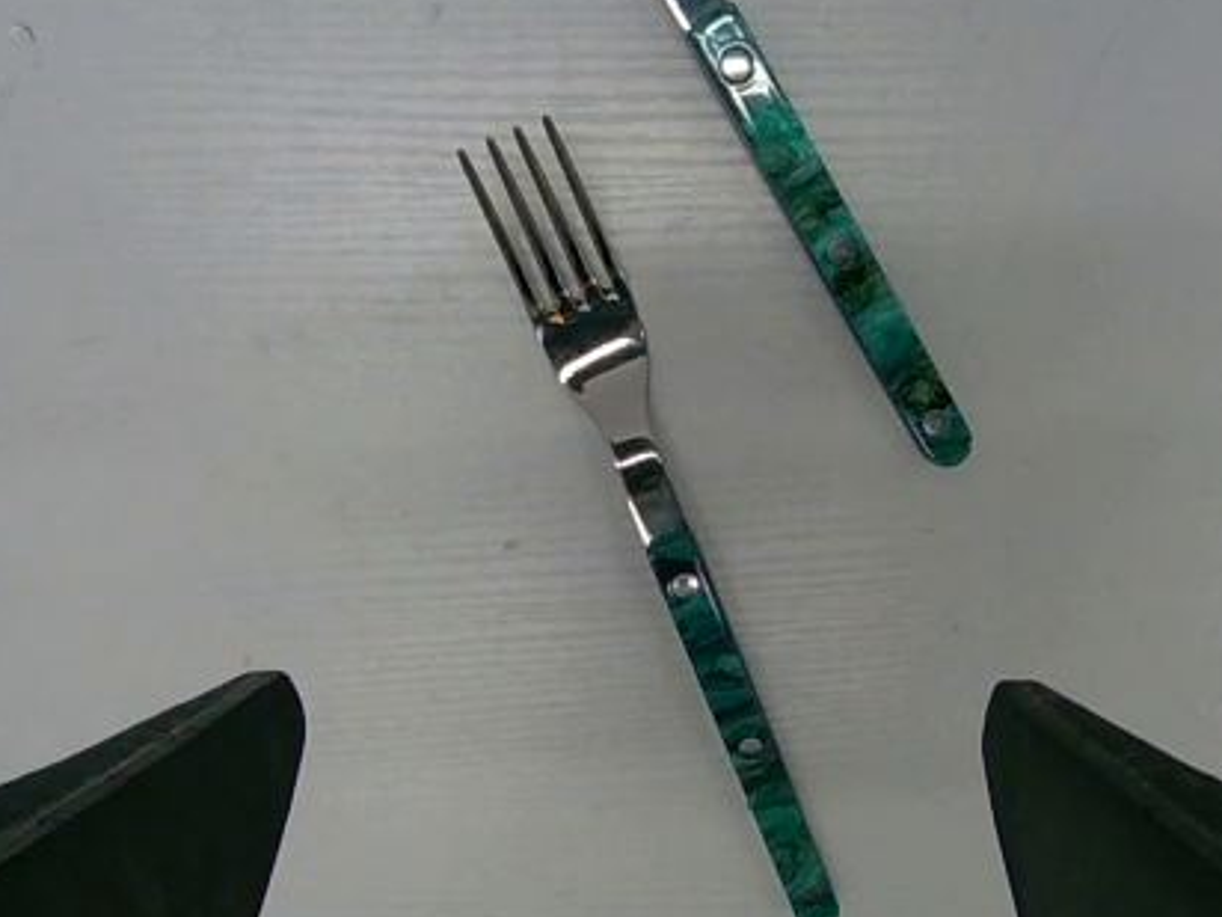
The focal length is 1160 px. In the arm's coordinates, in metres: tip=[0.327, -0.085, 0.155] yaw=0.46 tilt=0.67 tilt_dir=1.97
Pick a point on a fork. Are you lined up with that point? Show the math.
Fork: pixel (582, 310)
Going straight down, the gripper lands at: (639, 519)
Offset right in the picture ≈ -0.013 m
Offset up in the picture ≈ 0.049 m
Picture right, in the arm's axes = (cos(yaw), sin(yaw)) = (cos(0.46), sin(0.46)) = (0.896, 0.444)
Picture up, in the arm's axes = (-sin(yaw), cos(yaw)) = (-0.444, 0.896)
Move = offset right · picture right + offset up · picture up = -0.013 · (0.896, 0.444) + 0.049 · (-0.444, 0.896) = (-0.033, 0.038) m
Goal = tip + move = (0.327, -0.085) + (-0.033, 0.038) = (0.294, -0.047) m
Distance to move = √((-0.033)² + 0.038²) = 0.050 m
Lined up (within 0.02 m)? 0.050 ≥ 0.02, so no
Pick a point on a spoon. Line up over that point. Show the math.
Spoon: pixel (719, 37)
Going straight down, the gripper lands at: (639, 519)
Offset right in the picture ≈ 0.018 m
Offset up in the picture ≈ 0.107 m
Picture right, in the arm's axes = (cos(yaw), sin(yaw)) = (cos(0.46), sin(0.46)) = (0.896, 0.444)
Picture up, in the arm's axes = (-sin(yaw), cos(yaw)) = (-0.444, 0.896)
Move = offset right · picture right + offset up · picture up = 0.018 · (0.896, 0.444) + 0.107 · (-0.444, 0.896) = (-0.031, 0.104) m
Goal = tip + move = (0.327, -0.085) + (-0.031, 0.104) = (0.296, 0.019) m
Distance to move = √((-0.031)² + 0.104²) = 0.109 m
Lined up before the move (within 0.02 m)? 0.109 ≥ 0.02, so no
